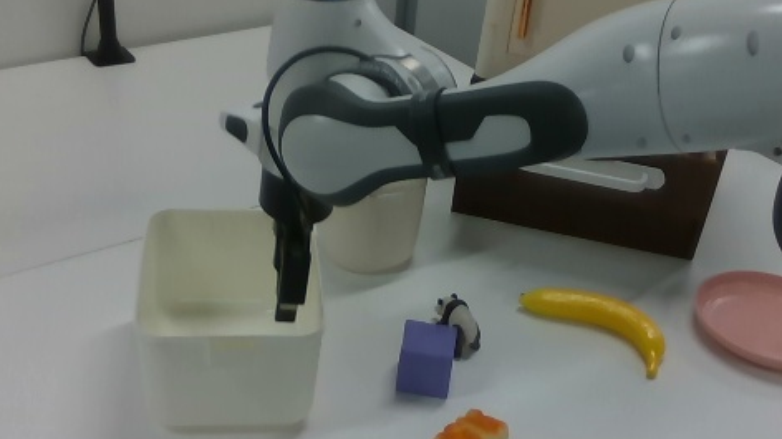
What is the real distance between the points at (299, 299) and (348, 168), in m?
0.244
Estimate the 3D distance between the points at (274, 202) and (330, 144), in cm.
20.8
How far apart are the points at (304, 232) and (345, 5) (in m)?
0.239
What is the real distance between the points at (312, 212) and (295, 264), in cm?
5.2
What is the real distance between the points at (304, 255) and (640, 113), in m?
0.384
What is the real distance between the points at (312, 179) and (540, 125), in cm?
19.2
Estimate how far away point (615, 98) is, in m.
0.691
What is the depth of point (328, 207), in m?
0.981
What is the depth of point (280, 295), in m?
0.981
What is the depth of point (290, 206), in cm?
96.0
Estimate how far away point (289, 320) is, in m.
1.027
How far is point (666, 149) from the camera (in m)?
0.714
